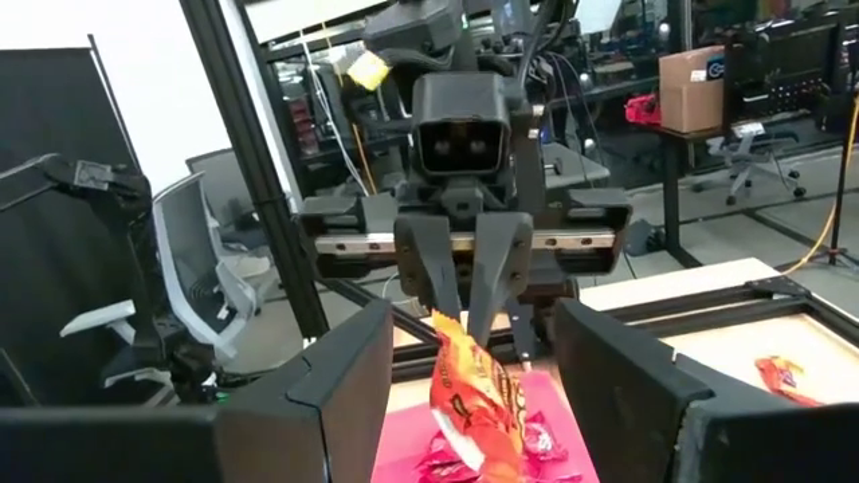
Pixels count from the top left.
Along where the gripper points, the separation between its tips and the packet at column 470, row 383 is 4.4 cm.
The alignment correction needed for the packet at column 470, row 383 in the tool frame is 0.2 cm right and 5.6 cm down.
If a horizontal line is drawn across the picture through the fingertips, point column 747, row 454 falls below it.
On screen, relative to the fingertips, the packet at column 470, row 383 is lower.
